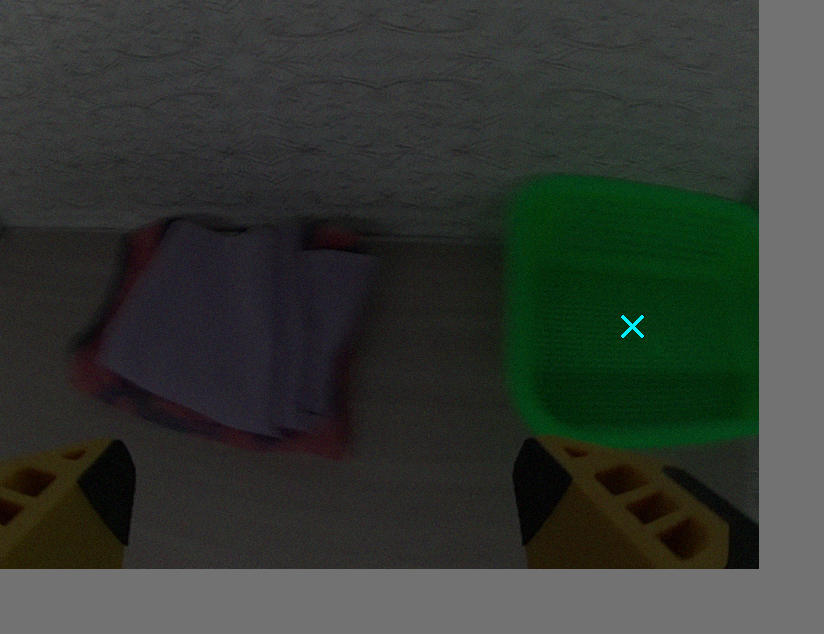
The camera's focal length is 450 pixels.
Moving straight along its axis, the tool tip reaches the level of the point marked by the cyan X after 242 millimeters.
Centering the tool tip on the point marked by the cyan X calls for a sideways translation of 309 millimeters right.
